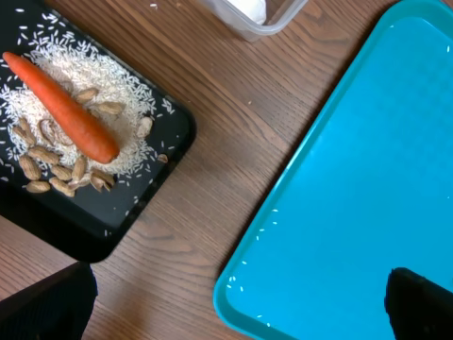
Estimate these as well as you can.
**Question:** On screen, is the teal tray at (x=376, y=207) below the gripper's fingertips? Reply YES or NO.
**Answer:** NO.

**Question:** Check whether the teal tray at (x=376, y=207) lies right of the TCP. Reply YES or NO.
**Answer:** YES.

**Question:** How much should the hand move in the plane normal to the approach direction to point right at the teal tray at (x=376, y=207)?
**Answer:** Right by 155mm, down by 121mm.

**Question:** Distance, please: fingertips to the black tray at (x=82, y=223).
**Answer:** 290mm.

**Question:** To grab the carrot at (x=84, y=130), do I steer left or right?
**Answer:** Left.

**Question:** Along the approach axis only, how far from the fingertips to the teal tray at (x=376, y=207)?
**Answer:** 228mm.

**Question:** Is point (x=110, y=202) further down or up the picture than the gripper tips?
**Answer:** Up.

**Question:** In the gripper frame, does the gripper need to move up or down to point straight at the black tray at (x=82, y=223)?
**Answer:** Down.

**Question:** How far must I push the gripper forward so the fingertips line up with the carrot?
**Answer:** 194mm.

